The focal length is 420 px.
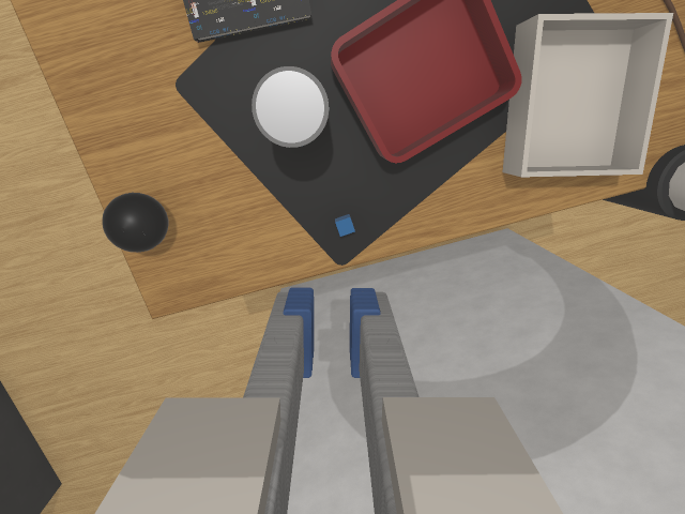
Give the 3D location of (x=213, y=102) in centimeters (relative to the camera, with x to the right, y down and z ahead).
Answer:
(-14.3, -17.2, 46.8)

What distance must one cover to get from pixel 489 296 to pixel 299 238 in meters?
0.662

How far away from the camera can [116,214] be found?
440mm

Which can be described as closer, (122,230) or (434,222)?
(122,230)

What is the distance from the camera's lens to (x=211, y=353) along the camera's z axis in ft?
5.042

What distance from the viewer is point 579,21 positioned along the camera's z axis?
0.422 metres

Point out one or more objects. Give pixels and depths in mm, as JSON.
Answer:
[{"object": "can", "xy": [290, 106], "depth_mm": 359}, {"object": "tray", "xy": [424, 71], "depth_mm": 466}, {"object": "block", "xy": [345, 225], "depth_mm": 497}, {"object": "ball", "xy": [135, 222], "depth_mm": 442}, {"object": "bin", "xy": [584, 93], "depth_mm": 480}]

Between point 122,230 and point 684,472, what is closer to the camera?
point 122,230

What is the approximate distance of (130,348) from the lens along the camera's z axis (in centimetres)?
151.6

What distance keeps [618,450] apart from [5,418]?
1.863 meters

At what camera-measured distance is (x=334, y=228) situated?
20.35 inches

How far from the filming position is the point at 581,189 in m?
0.517

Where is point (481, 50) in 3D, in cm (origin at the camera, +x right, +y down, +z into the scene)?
(15.2, -22.6, 46.2)

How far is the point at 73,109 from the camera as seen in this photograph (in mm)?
466

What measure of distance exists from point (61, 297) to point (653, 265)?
2.080 m

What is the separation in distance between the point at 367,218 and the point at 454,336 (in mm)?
486

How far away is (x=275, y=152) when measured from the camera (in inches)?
19.18

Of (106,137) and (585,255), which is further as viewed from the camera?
(585,255)
